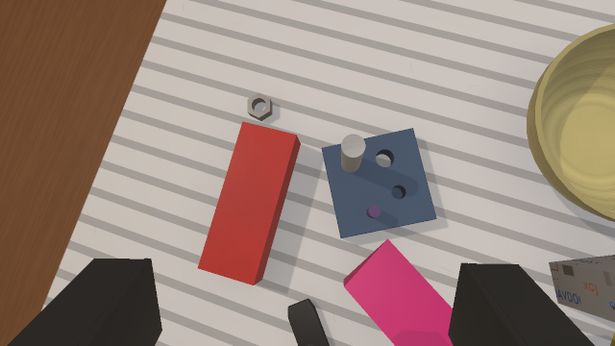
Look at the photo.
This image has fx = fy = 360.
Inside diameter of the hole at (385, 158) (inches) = 0.5
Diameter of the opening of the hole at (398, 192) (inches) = 0.4
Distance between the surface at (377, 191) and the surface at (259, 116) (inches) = 3.7
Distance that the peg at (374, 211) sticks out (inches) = 0.7
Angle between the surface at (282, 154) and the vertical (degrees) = 90
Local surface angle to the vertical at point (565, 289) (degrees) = 0
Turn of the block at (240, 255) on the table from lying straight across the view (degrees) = 75
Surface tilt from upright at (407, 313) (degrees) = 52
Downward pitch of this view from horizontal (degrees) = 80
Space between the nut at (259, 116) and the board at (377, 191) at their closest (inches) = 1.8
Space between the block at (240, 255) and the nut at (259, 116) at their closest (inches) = 0.3
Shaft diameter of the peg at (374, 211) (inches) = 0.3
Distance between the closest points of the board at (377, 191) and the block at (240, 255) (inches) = 0.6
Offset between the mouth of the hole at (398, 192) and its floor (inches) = 0.5
